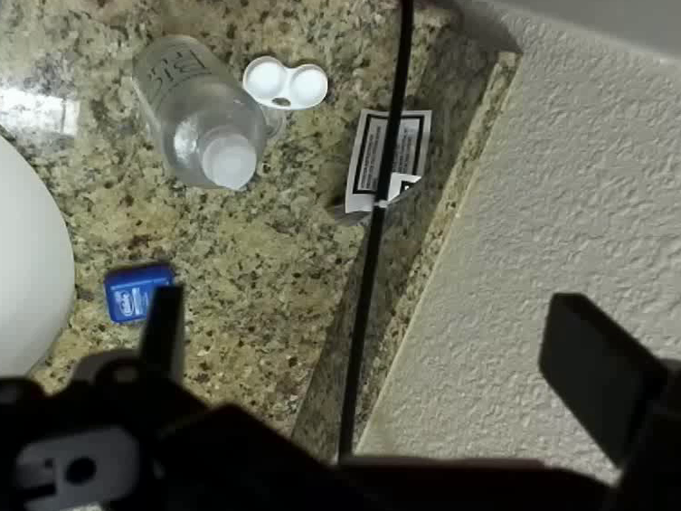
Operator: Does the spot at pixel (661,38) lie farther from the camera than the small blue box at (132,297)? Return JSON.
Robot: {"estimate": false}
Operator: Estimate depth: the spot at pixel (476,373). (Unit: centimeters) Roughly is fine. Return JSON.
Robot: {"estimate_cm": 48}
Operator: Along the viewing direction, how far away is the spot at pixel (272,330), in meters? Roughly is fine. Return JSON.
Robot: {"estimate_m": 0.58}
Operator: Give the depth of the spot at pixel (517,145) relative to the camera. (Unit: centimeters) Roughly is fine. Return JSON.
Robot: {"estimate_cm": 45}
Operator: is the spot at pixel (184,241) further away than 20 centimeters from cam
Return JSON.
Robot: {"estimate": true}
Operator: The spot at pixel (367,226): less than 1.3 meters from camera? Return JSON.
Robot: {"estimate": true}
